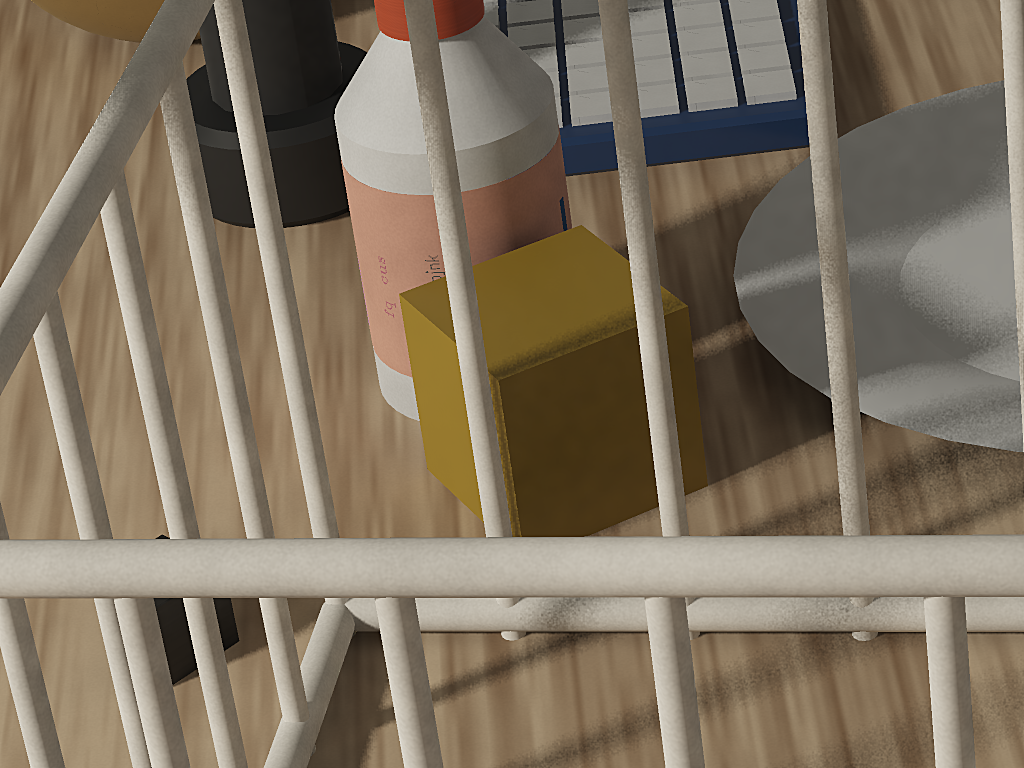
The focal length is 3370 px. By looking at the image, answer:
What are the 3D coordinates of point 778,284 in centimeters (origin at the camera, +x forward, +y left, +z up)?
(99.3, -7.8, 2.9)

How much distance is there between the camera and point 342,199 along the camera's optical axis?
108.3cm

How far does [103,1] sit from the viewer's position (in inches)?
46.17

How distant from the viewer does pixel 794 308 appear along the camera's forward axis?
0.981m

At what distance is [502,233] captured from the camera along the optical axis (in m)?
0.941

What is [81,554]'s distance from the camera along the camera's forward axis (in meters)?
0.571

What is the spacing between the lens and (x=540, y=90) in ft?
3.088

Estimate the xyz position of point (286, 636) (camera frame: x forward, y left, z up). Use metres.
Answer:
(0.829, 0.055, -0.062)

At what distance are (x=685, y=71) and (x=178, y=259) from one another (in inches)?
7.01

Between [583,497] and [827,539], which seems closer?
[827,539]

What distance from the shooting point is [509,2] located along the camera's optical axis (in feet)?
3.849

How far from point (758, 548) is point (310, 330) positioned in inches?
19.49

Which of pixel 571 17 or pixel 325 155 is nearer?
pixel 325 155

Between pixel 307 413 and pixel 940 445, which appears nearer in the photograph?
pixel 307 413

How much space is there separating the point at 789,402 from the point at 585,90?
7.31 inches

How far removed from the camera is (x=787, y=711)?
2.758 feet

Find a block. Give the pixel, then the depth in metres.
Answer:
(554, 387), 0.890 metres

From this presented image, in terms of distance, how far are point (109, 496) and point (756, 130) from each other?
0.835 feet
